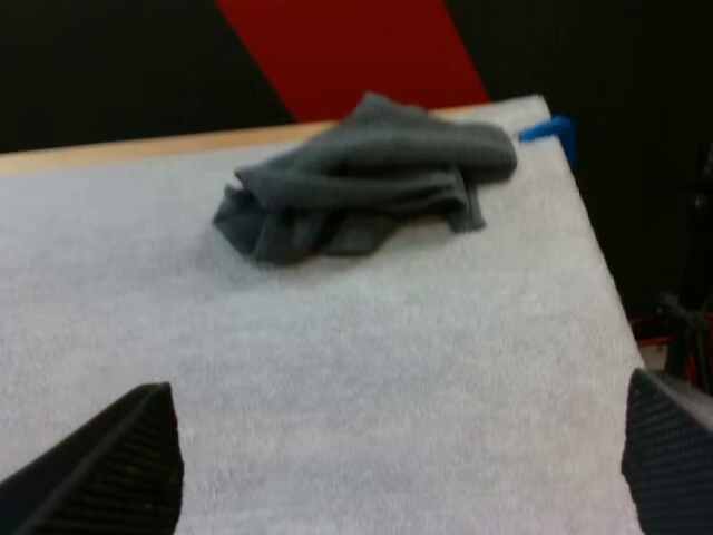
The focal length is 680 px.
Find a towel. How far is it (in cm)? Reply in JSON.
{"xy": [362, 184], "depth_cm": 54.9}
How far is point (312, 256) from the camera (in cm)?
57.4
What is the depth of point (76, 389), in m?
0.50
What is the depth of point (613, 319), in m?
0.49
